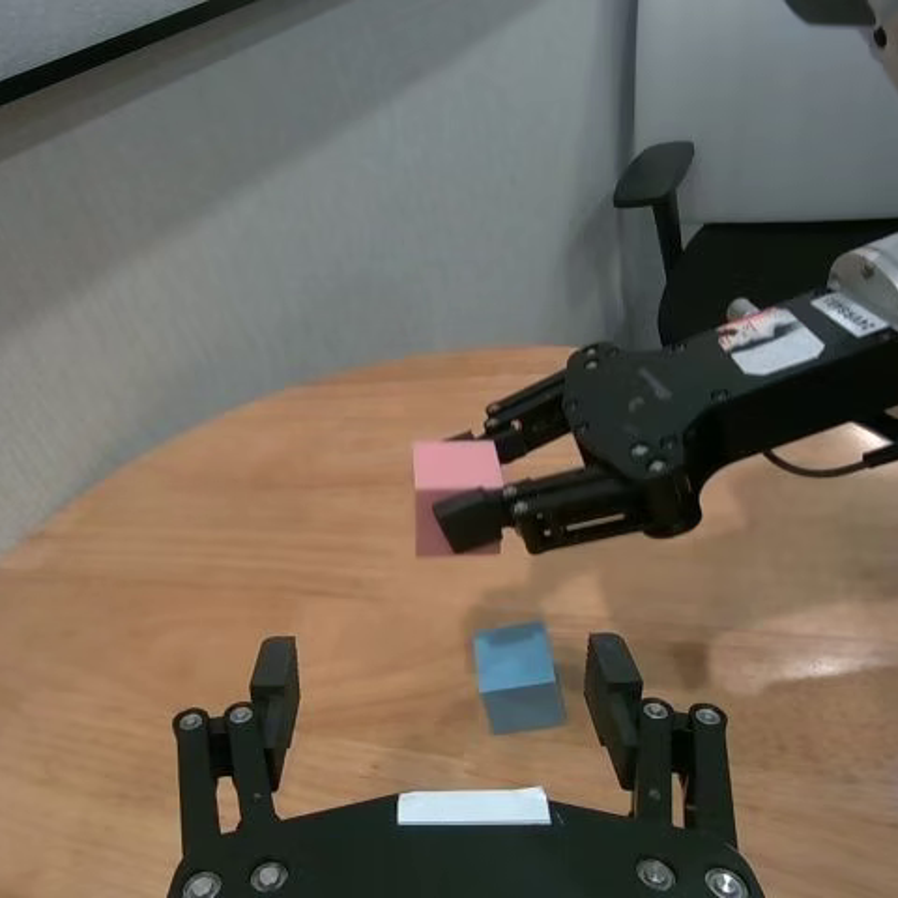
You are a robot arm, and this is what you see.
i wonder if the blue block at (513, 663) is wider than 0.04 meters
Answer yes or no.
No.
